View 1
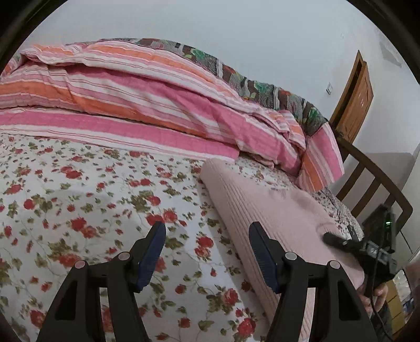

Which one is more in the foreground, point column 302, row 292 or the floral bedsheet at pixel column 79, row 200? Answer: In the comparison between point column 302, row 292 and the floral bedsheet at pixel column 79, row 200, the closer to the camera is point column 302, row 292.
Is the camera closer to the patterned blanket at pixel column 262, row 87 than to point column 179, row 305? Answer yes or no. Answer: no
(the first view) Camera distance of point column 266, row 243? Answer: Point column 266, row 243 sits 0.088 metres from the camera.
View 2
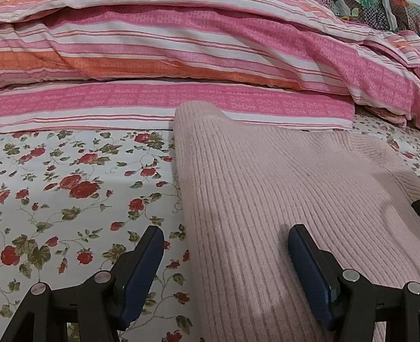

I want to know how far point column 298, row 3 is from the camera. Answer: Relative to the camera, point column 298, row 3 sits at a depth of 0.284 metres.
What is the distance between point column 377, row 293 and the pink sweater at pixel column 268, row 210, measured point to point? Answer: The 3D distance between point column 377, row 293 and the pink sweater at pixel column 268, row 210 comes to 0.077 metres.
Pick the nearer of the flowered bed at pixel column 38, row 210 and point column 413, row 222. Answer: Comparing the flowered bed at pixel column 38, row 210 and point column 413, row 222, the smaller distance from the camera belongs to point column 413, row 222.
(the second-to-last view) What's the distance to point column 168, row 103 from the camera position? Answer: The estimated depth of point column 168, row 103 from the camera is 0.336 metres.
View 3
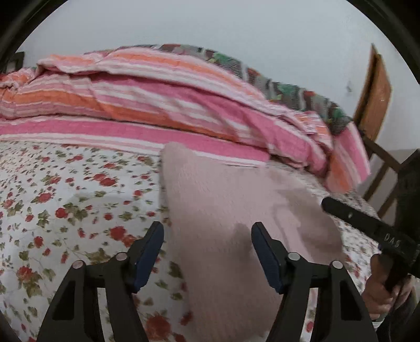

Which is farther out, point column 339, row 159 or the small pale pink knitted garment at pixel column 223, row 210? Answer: When point column 339, row 159 and the small pale pink knitted garment at pixel column 223, row 210 are compared by camera distance, the farther is point column 339, row 159.
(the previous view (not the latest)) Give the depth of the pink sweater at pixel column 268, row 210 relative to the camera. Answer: As far as I can tell, the pink sweater at pixel column 268, row 210 is 0.129 metres from the camera.
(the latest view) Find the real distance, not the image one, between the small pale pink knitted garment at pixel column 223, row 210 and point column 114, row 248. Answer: Measured in 3D, the distance from the small pale pink knitted garment at pixel column 223, row 210 to point column 114, row 248 is 0.113 metres.
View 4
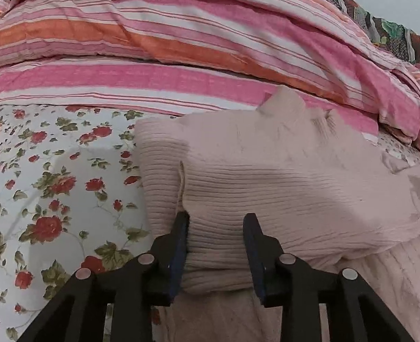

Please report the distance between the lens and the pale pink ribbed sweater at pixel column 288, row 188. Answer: The pale pink ribbed sweater at pixel column 288, row 188 has a depth from the camera of 0.142 metres.
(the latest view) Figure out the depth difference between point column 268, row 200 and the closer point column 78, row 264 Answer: The offset in depth of point column 268, row 200 relative to point column 78, row 264 is 0.036 metres.
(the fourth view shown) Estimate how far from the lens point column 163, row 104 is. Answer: Point column 163, row 104 is at a depth of 0.231 metres.
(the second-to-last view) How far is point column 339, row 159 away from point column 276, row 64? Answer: Point column 339, row 159 and point column 276, row 64 are 0.465 metres apart.
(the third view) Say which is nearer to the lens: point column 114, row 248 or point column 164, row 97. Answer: Of point column 114, row 248 and point column 164, row 97, nearest the camera position is point column 114, row 248.
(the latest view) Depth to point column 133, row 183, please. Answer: The camera is separated from point column 133, row 183 by 0.151 metres.
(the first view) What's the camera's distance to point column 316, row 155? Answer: The camera sees point column 316, row 155 at a depth of 0.511 metres.
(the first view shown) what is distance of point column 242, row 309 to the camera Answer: The range from the camera to point column 242, row 309 is 0.118 metres.
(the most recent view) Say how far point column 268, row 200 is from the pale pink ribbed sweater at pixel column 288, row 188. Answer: A straight line from point column 268, row 200 to the pale pink ribbed sweater at pixel column 288, row 188 would be 0.022 metres long.
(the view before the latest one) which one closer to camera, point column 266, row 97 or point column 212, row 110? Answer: Between point column 212, row 110 and point column 266, row 97, the nearer to the camera turns out to be point column 212, row 110.
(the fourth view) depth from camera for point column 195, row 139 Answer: From where the picture was taken, point column 195, row 139 is about 0.174 metres away.
